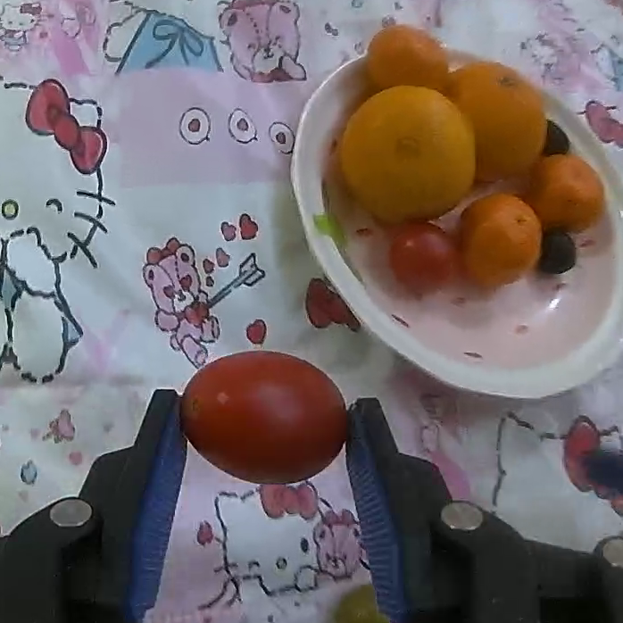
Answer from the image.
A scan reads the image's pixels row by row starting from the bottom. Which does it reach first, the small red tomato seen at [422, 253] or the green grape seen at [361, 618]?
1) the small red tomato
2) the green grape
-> 2
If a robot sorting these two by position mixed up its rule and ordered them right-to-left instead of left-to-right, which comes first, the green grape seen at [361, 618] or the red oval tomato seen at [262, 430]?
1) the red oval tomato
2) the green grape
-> 2
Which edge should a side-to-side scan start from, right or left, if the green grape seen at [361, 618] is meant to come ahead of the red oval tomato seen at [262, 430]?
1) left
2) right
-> 2
